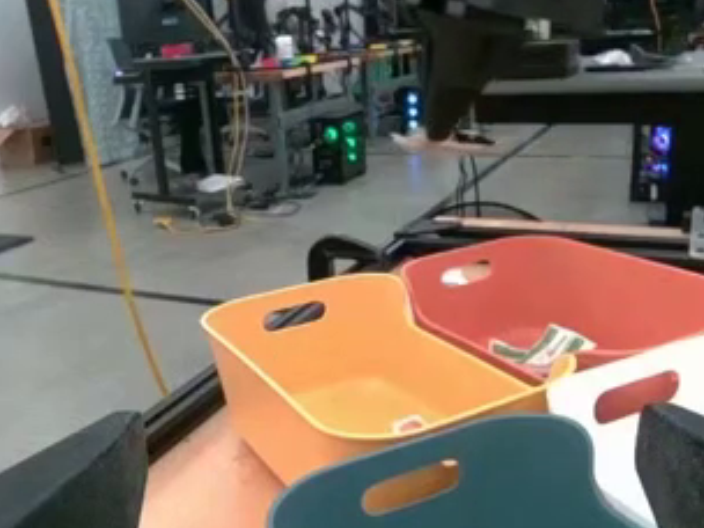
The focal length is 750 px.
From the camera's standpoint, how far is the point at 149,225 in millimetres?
3505

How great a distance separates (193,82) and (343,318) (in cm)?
362.1

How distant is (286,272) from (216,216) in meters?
0.908

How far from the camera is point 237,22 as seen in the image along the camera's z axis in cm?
392.6

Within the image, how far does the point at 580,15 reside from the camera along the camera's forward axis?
1.116 ft

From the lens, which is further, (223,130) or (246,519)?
(223,130)

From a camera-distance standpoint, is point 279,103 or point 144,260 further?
point 279,103

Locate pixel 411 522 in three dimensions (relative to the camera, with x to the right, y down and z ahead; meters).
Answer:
(0.025, 0.110, 0.316)

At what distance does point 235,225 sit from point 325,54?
4.195 feet

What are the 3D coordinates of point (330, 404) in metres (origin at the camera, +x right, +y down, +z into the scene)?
(-0.016, 0.098, 0.520)

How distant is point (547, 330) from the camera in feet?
1.964

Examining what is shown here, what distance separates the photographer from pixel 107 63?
406.4 cm

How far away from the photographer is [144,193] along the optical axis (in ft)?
12.611

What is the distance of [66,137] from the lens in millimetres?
4836

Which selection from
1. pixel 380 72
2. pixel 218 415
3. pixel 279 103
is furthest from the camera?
pixel 380 72

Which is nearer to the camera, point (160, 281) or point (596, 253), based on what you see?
point (596, 253)

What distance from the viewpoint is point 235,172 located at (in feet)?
13.223

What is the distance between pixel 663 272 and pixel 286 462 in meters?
0.286

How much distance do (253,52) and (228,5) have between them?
271 millimetres

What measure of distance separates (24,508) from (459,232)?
792mm

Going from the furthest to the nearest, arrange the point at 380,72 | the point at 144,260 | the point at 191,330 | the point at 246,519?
the point at 380,72 > the point at 144,260 > the point at 191,330 > the point at 246,519

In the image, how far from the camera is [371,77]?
459.5 centimetres

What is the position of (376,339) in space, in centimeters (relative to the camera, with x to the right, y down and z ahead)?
(1.7, 5.4, 53.7)
